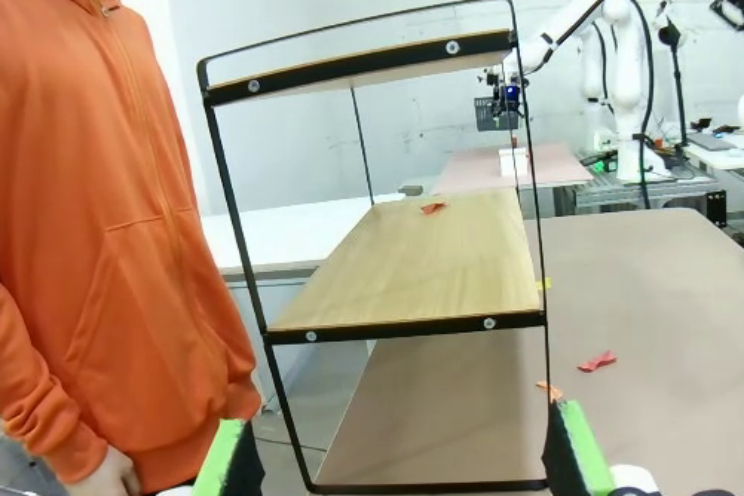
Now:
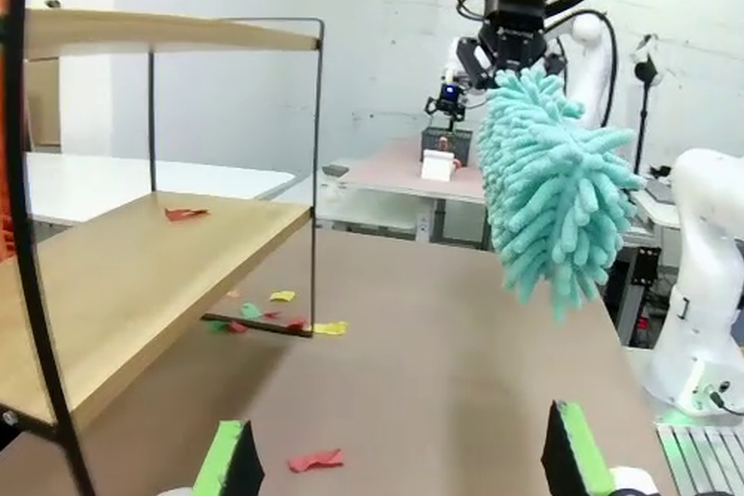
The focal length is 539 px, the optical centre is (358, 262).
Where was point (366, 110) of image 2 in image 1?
[415, 131]
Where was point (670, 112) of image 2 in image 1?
[692, 67]
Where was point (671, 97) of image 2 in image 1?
[690, 53]
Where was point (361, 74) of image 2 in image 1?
[402, 98]
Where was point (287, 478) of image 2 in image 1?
[585, 380]
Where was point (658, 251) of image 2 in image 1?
[724, 194]
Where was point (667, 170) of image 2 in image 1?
[706, 121]
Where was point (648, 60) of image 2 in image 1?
[669, 24]
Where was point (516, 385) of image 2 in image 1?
[693, 290]
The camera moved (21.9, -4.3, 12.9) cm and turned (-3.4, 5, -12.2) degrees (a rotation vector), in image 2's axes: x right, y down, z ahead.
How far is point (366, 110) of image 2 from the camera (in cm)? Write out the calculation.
Same point in image 1: (415, 131)
Lens distortion: small
Corrected for the turn = (415, 131) rotated by (3.4, -5, 12.2) degrees = (399, 108)
Parallax in x = 399 - 366 = 33 px
Pixels from centre = 399 - 358 = 41 px
Depth = (focal length * move right - pixels from centre * move ahead) / parallax = (539 * 21.9 - 41 * 12.9) / 33 = (11804.1 - 528.9) / 33 = 11275.2 / 33 = 341.7 cm
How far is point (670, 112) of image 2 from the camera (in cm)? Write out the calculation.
Same point in image 1: (692, 67)
Lens distortion: too large to triangulate
Estimated depth ≈ 295.1 cm
